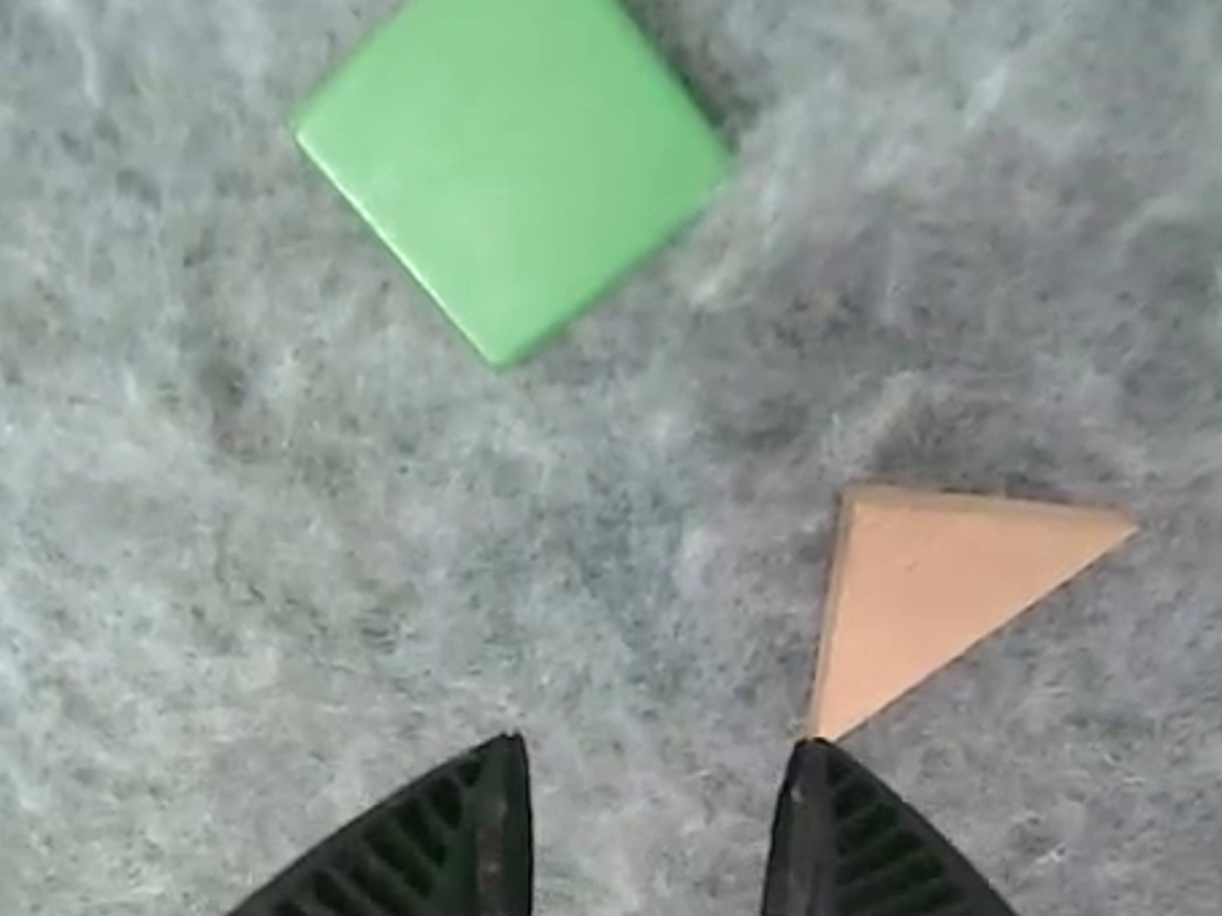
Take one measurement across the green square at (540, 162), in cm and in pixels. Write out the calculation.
Real size ~ 3.5 cm
Edges: (404, 7), (632, 268)
Size in the image = sqrt((632 - 404)**2 + (268 - 7)**2) = 347 px
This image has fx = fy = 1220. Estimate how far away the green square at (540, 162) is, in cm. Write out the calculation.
Distance = focal length * real size / size in the image = 1220 * 3.5 / 347 = 12.3 cm
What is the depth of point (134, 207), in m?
0.142
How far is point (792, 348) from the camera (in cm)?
14.8
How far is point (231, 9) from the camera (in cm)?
13.4
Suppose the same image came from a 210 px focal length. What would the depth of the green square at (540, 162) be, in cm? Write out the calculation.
Distance = focal length * real size / size in the image = 210 * 3.5 / 347 = 2.1 cm
